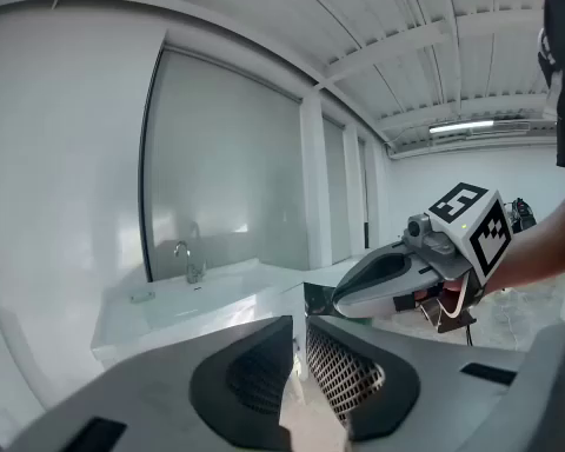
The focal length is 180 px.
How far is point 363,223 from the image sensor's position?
7.119 ft

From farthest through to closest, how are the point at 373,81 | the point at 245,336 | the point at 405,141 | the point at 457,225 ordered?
the point at 405,141
the point at 373,81
the point at 457,225
the point at 245,336

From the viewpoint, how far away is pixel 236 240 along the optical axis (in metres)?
1.226

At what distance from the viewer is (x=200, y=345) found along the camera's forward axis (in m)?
0.069

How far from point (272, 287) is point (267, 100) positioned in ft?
5.100

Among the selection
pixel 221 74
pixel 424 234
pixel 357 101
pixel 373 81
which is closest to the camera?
pixel 424 234

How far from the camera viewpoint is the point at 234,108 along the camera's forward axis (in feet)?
3.992

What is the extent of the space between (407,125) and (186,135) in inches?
107.35

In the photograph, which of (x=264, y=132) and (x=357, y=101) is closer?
(x=264, y=132)

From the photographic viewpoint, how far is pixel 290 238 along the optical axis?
1.560 meters

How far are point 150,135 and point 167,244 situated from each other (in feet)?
2.106

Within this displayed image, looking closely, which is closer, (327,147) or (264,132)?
(264,132)

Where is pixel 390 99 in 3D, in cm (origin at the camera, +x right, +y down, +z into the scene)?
(131.8, -160.8, 172.4)

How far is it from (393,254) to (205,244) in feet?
3.602

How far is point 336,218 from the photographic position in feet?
6.538

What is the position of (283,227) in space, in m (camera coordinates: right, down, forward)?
(0.005, 0.015, 1.513)

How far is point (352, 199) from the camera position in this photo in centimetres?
219.5

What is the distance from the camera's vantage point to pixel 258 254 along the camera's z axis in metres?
1.340

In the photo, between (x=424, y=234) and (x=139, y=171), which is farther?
(x=139, y=171)

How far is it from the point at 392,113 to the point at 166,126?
2693 millimetres

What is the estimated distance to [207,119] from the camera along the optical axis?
42.72 inches

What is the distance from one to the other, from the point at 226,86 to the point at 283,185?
933 millimetres

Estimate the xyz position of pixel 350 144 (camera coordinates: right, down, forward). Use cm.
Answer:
(88.0, -109.0, 212.8)
